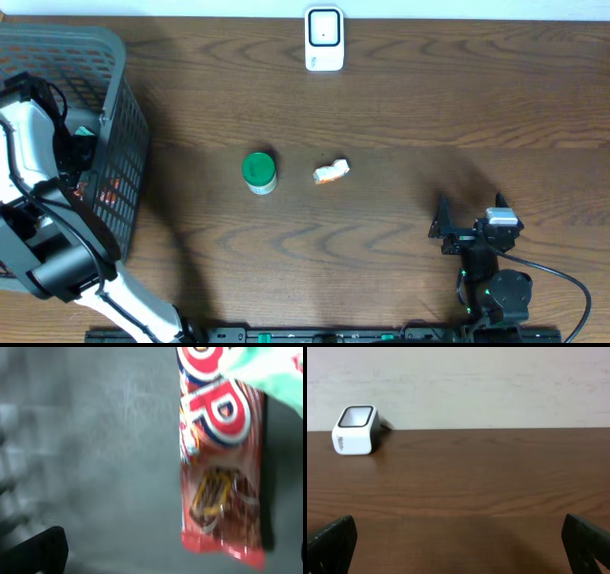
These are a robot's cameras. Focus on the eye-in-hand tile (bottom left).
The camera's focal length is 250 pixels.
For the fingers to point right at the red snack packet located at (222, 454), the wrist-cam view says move up.
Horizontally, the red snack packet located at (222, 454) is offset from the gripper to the right.
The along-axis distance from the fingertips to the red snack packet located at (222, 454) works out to 43 millimeters.
